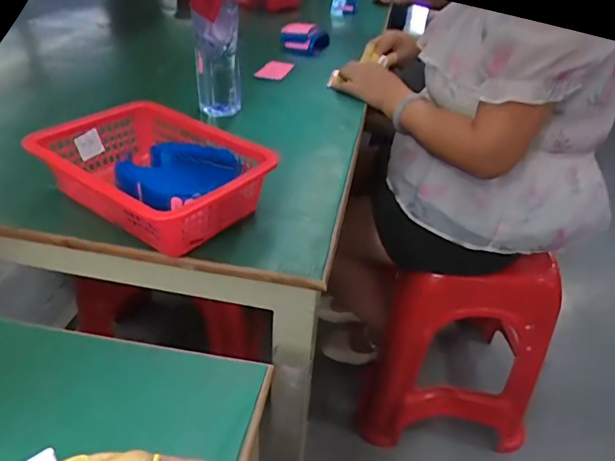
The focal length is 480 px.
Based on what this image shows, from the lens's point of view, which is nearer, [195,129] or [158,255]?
[158,255]

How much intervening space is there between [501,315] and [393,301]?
0.649ft

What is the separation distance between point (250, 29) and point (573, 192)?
910 millimetres

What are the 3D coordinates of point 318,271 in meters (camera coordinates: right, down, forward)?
(0.009, 0.036, 0.426)

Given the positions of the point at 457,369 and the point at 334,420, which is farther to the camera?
the point at 457,369

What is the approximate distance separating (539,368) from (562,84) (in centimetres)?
60.5

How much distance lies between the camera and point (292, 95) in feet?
2.57

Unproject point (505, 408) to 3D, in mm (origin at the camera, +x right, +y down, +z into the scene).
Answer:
(413, 371, 990)

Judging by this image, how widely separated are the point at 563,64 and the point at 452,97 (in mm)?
150

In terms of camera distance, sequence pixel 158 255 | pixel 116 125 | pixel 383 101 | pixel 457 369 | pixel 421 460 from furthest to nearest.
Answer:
pixel 457 369 > pixel 421 460 > pixel 383 101 > pixel 116 125 > pixel 158 255

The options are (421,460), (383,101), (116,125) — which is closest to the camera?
(116,125)

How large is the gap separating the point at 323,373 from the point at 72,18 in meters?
1.03

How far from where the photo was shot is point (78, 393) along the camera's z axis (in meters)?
0.34

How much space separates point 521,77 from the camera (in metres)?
0.58

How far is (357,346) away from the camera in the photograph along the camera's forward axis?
1029 mm

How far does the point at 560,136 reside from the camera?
0.66 m

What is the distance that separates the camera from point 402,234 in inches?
32.23

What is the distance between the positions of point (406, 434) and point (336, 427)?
5.97 inches

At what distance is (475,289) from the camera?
0.85 metres

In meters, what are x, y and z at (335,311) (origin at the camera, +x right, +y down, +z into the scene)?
(0.065, 0.190, 1.117)

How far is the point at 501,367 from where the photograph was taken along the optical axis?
4.386 feet

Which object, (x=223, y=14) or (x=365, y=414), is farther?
(x=365, y=414)

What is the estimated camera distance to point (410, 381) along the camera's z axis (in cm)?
98.3
